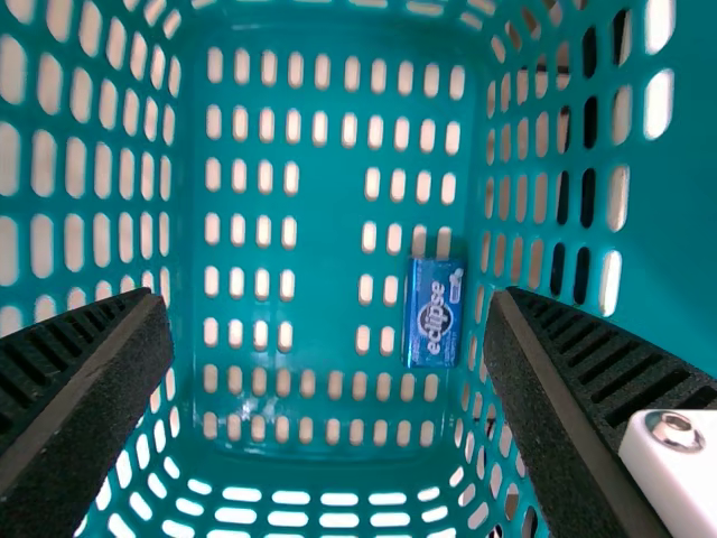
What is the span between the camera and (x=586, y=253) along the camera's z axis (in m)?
0.194

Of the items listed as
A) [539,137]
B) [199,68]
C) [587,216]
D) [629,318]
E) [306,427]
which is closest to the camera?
[629,318]

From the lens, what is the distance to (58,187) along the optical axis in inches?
7.08

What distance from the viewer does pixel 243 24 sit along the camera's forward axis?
279 mm

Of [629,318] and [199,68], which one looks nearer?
[629,318]

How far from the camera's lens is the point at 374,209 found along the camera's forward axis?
12.10 inches

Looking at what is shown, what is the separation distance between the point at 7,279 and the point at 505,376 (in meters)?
0.175

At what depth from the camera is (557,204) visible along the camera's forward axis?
0.689 ft

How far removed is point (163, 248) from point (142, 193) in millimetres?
39

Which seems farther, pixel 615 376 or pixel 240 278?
pixel 240 278

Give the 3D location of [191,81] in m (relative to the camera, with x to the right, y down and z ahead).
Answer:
(-0.108, -0.117, 0.280)

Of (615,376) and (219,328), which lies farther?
(219,328)

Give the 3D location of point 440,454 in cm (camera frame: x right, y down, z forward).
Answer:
(6.1, 14.2, 32.1)

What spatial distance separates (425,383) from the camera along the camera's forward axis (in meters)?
0.326

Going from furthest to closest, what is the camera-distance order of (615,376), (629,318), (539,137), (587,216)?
(539,137)
(587,216)
(629,318)
(615,376)

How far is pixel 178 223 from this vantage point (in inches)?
11.15

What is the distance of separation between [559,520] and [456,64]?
0.282 metres

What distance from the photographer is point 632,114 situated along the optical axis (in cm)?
16.2

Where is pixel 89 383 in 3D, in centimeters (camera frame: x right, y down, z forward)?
(-5.1, 2.3, 8.1)

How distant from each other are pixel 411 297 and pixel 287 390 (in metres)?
0.115

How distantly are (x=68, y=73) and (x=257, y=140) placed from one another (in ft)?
0.415

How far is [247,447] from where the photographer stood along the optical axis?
321mm

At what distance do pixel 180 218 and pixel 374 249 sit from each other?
132 millimetres
